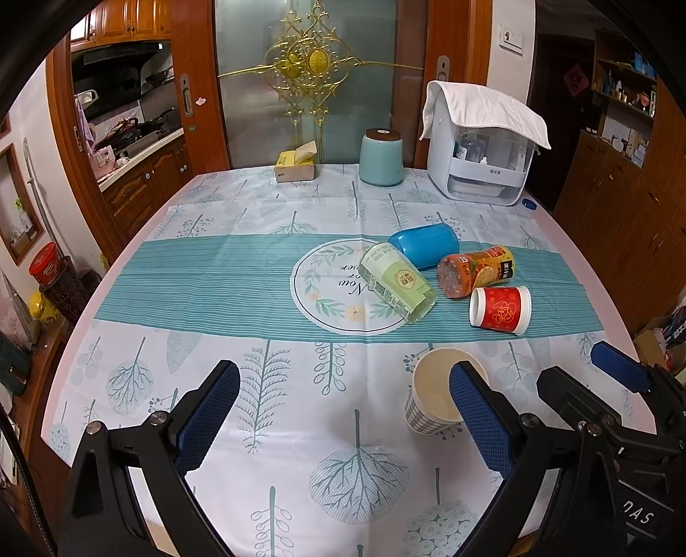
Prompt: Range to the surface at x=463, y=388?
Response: Approx. 10.1 cm

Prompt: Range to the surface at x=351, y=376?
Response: Approx. 29.6 cm

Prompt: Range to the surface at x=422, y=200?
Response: Approx. 58.7 cm

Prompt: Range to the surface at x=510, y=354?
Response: Approx. 30.8 cm

